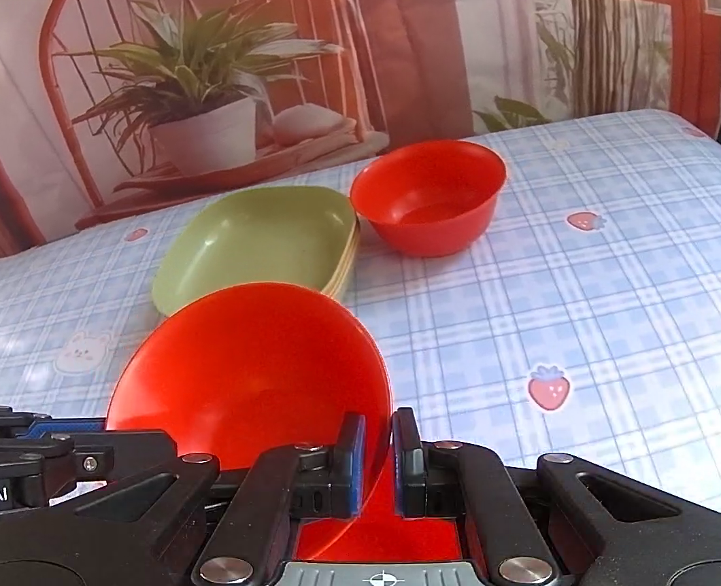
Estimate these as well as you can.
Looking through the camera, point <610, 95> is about 58.9 cm away.
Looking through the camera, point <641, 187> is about 38.9 cm away.
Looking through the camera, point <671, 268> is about 31.8 cm away.
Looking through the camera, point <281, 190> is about 41.9 cm away.
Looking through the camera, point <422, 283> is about 36.9 cm away.
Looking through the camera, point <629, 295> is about 31.3 cm away.
